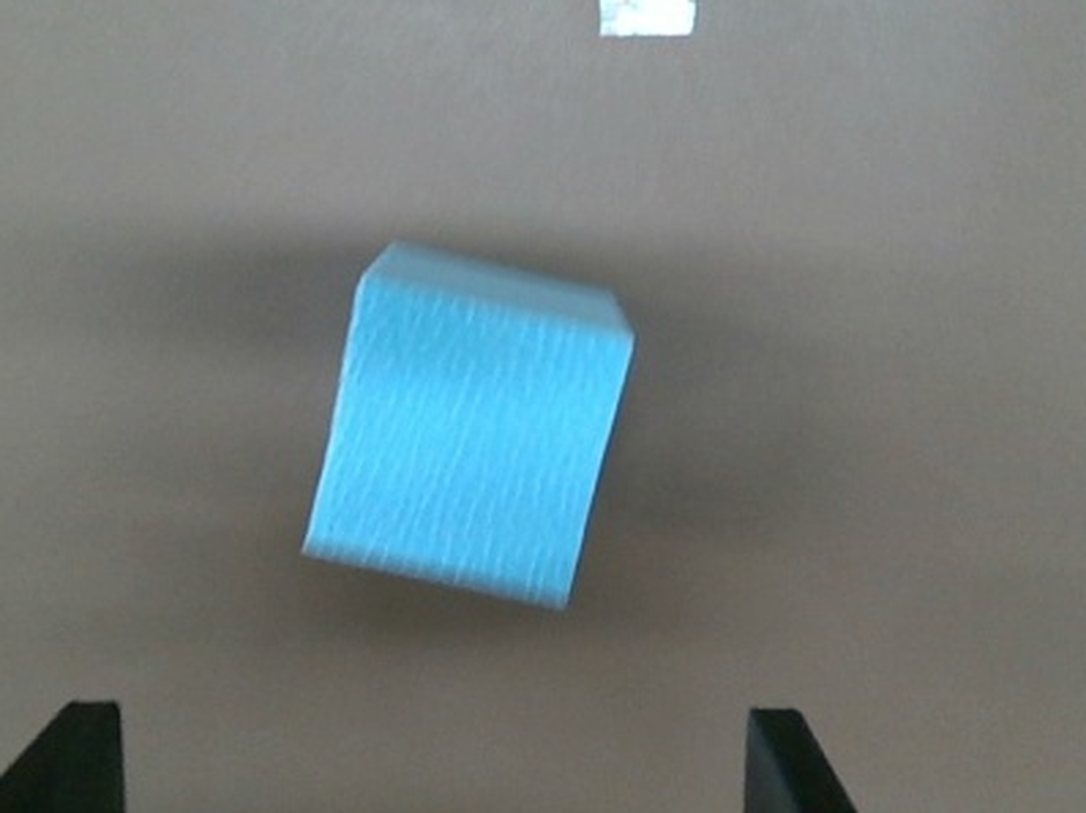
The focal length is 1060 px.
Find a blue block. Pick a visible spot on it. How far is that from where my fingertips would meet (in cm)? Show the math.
Where the fingertips would meet: pixel (438, 728), depth ≈ 16.4 cm
Blue block: pixel (481, 383), depth ≈ 23.3 cm
Ahead = object depth - fingertip depth = 23.3 - 16.4 = 6.9 cm
Right of the fingertips ≈ 0.5 cm
Down from the fingertips ≈ -5.0 cm
Straight-line distance = √(ahead² + right² + down²) = √(6.9² + 0.5² + (-5.0)²) = 8.5 cm
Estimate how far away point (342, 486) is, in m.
0.235
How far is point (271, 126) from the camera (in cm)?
27.4
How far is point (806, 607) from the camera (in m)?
0.305
